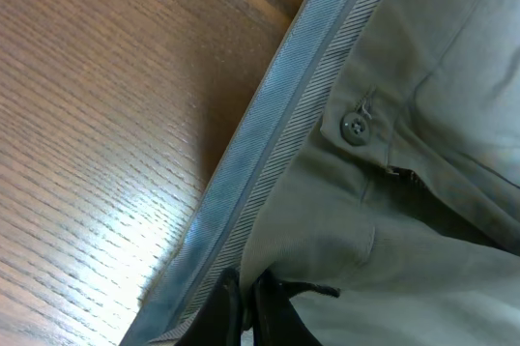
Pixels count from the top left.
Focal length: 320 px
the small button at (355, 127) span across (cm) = 1.3
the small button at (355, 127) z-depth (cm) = 14.4
